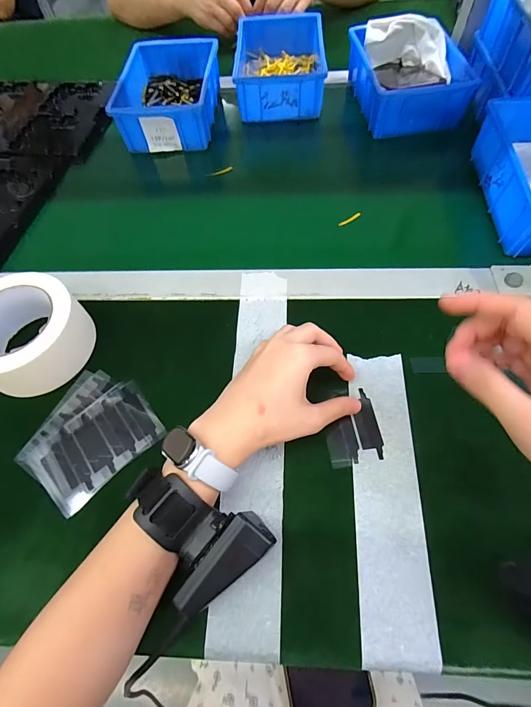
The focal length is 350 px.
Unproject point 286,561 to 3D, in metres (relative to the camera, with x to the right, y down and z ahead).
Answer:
(0.015, 0.156, 0.262)

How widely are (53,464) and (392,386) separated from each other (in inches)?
12.26

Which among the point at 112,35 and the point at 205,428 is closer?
the point at 205,428

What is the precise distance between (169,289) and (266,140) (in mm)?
366

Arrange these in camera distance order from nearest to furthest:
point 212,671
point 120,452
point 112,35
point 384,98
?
point 120,452, point 212,671, point 384,98, point 112,35

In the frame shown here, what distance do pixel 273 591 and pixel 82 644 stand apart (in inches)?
4.85

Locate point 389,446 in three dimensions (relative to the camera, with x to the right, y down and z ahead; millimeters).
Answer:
(106, 80, 299)

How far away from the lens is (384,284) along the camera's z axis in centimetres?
38.0

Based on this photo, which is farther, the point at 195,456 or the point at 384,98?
the point at 384,98

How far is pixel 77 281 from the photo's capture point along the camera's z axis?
38.2 cm

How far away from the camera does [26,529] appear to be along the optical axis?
0.925ft

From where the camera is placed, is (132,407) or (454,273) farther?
(454,273)

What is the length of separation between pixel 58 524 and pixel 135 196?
47.9 centimetres

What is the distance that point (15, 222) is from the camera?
1.516 feet

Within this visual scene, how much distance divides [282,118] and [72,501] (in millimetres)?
594

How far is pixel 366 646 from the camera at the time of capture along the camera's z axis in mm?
236

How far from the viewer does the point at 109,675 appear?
214 millimetres

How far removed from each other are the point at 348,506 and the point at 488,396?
141 mm

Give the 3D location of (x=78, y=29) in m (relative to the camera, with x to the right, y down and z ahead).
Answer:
(-0.443, -0.768, 0.828)

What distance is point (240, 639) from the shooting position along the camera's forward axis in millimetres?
242

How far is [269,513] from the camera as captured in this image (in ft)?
0.916

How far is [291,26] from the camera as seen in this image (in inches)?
24.14

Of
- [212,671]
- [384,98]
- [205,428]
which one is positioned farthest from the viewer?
[384,98]
